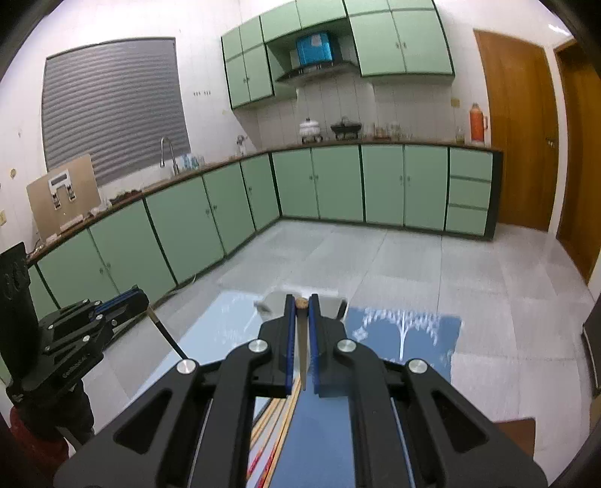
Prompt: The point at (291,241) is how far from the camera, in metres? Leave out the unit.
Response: 2.03

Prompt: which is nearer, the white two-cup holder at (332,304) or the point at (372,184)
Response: white two-cup holder at (332,304)

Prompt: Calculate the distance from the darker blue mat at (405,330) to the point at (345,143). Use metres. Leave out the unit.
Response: 1.72

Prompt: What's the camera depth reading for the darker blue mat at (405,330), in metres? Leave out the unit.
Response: 0.42

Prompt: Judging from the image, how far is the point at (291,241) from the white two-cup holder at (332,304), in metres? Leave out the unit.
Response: 1.66

